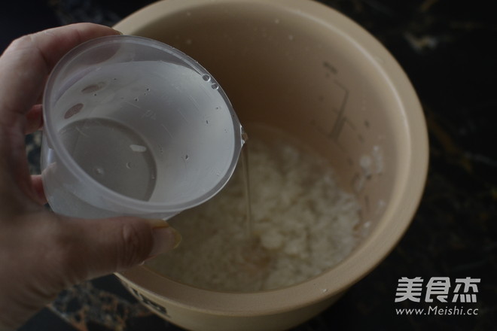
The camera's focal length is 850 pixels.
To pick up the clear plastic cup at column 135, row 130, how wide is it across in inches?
roughly 3.5 inches
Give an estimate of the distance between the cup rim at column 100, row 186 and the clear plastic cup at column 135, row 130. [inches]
roughly 3.4 inches
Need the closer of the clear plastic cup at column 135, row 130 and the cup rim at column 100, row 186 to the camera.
the cup rim
